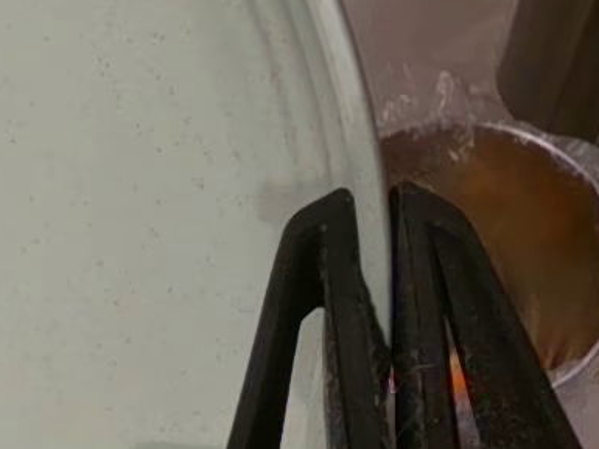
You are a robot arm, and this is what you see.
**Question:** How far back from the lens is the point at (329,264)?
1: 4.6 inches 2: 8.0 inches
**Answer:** 1

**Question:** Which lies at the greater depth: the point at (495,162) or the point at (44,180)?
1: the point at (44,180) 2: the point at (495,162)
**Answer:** 2

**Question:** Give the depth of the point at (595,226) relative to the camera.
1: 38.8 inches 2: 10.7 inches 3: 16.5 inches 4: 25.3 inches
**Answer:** 4

